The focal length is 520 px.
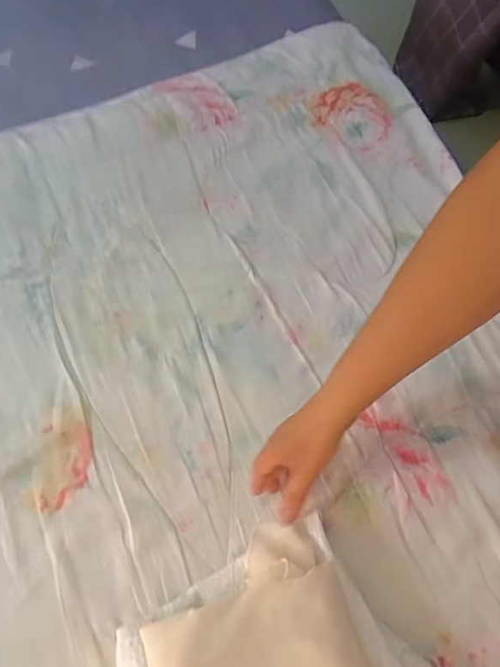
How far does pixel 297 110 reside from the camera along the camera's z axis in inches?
31.48

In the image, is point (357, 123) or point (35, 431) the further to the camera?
point (357, 123)

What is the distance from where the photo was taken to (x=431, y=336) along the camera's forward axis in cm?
37.2

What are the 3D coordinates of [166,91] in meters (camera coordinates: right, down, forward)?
(-0.123, -0.386, 0.838)

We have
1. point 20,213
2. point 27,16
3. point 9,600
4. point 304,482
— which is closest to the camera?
point 304,482

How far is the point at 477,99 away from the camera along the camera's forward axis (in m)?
1.45

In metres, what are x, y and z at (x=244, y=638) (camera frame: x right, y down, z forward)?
(0.000, 0.255, 0.447)

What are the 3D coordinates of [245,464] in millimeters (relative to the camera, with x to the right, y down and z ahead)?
(1, 141, 576)

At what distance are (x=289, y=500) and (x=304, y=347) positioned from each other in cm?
21.6

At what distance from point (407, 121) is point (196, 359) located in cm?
49.7

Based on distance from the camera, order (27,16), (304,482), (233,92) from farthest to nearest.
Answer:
(27,16) > (233,92) > (304,482)

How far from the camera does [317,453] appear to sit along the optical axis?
17.59 inches

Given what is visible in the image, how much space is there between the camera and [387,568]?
53.0cm

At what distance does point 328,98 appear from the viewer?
811 mm

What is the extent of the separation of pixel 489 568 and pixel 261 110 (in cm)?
68.9

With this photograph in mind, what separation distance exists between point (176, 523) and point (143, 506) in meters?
0.04

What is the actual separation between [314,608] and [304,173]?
55.3cm

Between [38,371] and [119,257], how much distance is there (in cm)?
17.3

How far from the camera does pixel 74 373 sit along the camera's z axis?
2.084ft

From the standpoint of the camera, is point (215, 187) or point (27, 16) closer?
point (215, 187)

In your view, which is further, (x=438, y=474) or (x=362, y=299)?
(x=362, y=299)

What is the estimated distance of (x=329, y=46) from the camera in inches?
33.73

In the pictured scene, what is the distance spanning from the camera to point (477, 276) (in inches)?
12.95
